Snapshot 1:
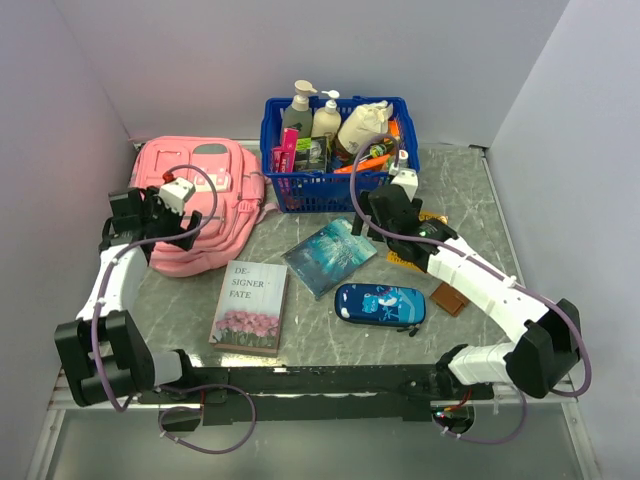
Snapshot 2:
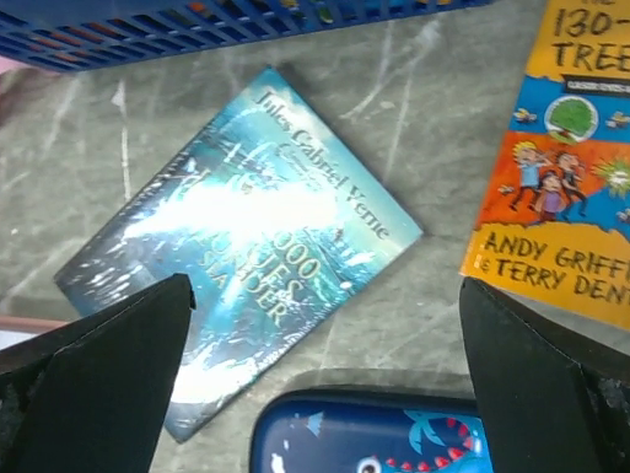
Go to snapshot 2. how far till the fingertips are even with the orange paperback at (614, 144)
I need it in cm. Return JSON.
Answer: {"result_cm": 14.1}
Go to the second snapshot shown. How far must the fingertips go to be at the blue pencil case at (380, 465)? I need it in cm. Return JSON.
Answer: {"result_cm": 18.2}
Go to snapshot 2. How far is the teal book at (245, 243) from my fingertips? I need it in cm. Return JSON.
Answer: {"result_cm": 17.8}
